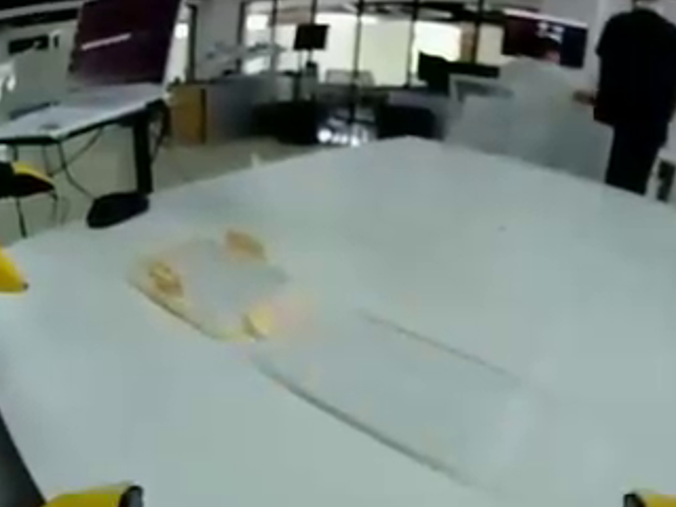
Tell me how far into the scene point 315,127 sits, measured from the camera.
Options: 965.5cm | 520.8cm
520.8cm
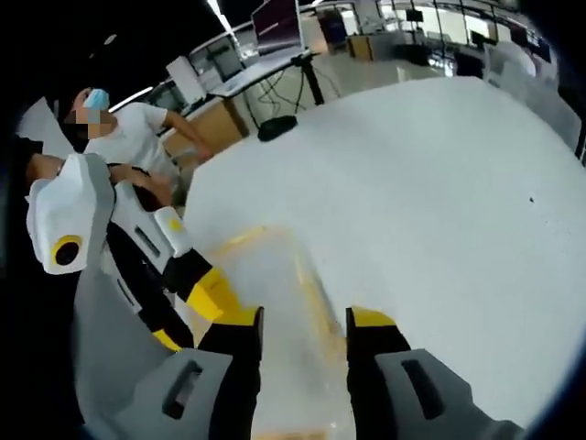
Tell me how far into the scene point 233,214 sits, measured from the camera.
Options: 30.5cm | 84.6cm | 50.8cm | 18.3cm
30.5cm
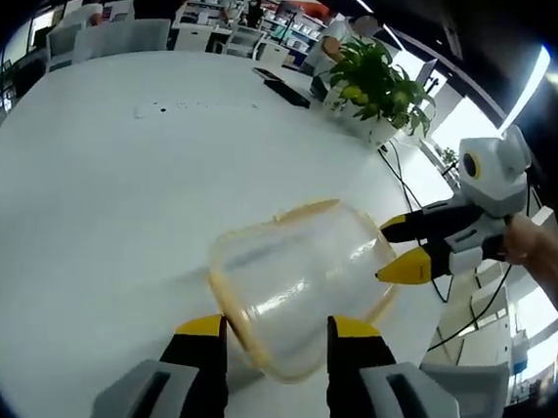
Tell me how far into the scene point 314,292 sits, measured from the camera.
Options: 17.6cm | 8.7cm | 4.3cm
17.6cm
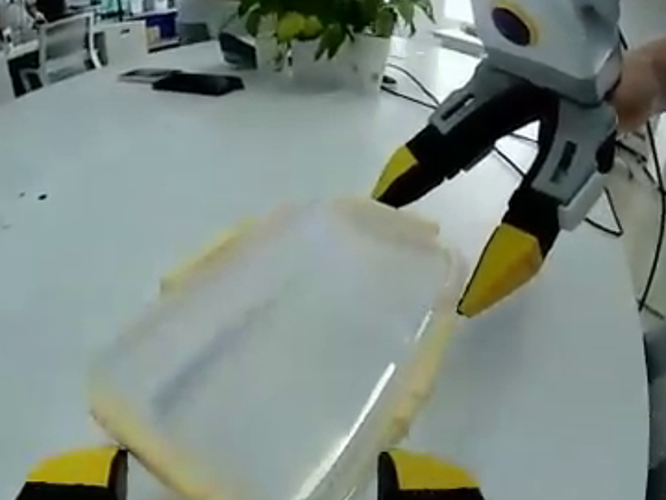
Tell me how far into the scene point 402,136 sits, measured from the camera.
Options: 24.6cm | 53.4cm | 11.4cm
53.4cm
